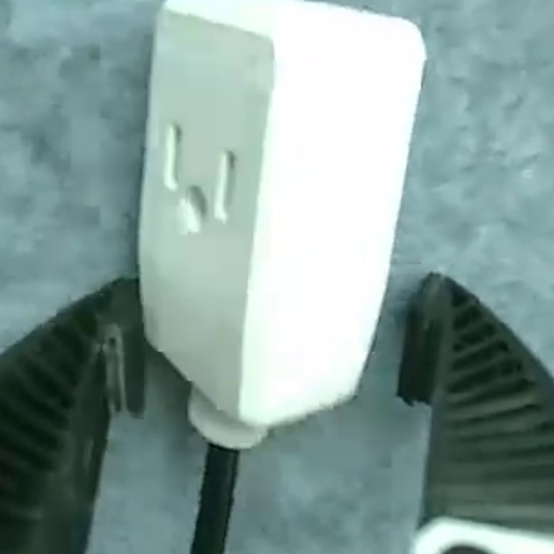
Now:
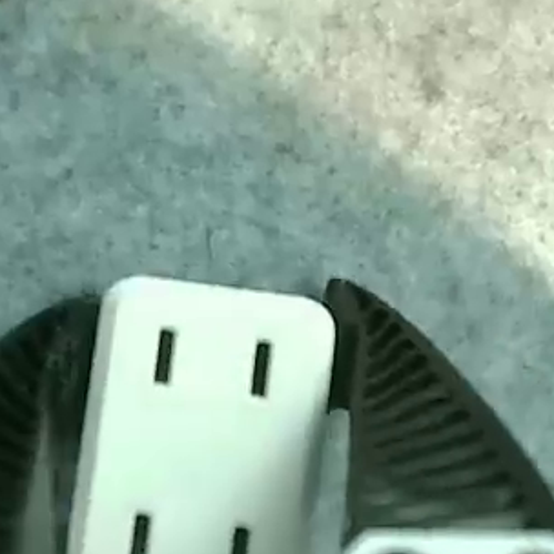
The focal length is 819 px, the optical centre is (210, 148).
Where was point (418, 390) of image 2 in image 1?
on the gripper
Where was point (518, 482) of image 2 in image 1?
on the gripper
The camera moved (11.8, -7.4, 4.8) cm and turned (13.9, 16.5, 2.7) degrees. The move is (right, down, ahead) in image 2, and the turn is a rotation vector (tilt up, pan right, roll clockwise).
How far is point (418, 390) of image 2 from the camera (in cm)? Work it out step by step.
In image 1: it moves with the camera, so can't triangulate
Depth by eye ≈ 10.3 cm
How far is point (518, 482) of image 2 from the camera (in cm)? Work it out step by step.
In image 1: it moves with the camera, so can't triangulate
Depth by eye ≈ 8.8 cm
